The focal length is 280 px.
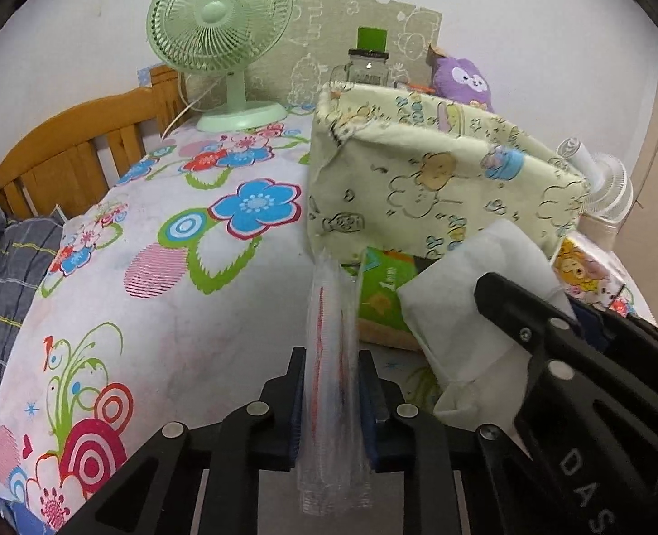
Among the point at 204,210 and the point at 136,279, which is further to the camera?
the point at 204,210

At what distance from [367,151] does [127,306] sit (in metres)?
0.178

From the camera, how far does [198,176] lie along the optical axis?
28.2cm

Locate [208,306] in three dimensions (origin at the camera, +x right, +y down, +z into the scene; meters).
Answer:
(-0.074, 0.023, 0.160)

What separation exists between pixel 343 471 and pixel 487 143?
15.9 centimetres

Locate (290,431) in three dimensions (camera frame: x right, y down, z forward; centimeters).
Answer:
(-1.1, 4.4, 6.6)

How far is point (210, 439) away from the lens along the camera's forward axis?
62mm

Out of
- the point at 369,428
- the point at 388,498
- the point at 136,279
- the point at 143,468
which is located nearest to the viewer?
the point at 143,468

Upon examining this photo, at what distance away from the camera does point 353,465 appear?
0.232ft

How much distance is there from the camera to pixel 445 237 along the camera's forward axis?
164 mm

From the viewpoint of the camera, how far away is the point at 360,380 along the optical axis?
0.291 ft

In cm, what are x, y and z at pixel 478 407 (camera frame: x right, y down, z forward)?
(6.4, 5.8, 9.5)

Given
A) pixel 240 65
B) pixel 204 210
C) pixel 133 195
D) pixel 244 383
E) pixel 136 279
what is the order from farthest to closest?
pixel 240 65, pixel 133 195, pixel 204 210, pixel 136 279, pixel 244 383

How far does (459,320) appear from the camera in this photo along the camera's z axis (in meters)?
0.112

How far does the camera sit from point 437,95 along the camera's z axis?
1.601ft

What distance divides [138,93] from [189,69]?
258 millimetres

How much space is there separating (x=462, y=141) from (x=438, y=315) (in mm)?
87

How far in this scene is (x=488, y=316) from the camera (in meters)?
0.098

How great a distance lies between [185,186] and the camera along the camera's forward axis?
266 millimetres

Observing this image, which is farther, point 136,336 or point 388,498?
point 136,336

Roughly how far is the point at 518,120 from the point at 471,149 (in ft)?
2.419

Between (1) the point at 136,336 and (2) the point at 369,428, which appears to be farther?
(1) the point at 136,336

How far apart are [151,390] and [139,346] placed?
31 mm
